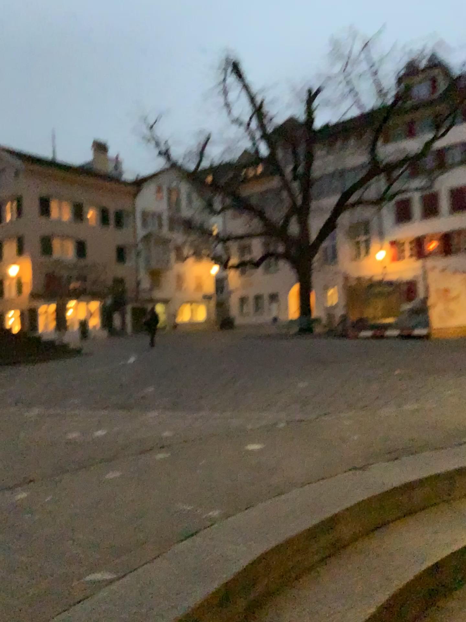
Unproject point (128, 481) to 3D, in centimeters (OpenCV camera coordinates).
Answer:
(-55, 94, 277)

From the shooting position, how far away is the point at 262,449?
3385mm

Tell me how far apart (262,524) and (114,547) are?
0.56 meters

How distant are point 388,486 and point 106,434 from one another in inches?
93.5

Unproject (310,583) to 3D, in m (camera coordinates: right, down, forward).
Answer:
(0.27, 0.96, 1.79)

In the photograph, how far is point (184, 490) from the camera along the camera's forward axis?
2508mm

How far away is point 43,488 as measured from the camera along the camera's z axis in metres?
2.78

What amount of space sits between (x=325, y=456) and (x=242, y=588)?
1538 millimetres

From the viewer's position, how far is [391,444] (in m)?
3.19

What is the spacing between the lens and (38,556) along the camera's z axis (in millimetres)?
1821

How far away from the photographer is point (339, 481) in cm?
252

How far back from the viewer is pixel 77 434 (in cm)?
409

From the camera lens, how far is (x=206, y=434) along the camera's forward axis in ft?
13.2

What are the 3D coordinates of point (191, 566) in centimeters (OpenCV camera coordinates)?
(-13, 84, 166)

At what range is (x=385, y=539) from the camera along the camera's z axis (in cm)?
219
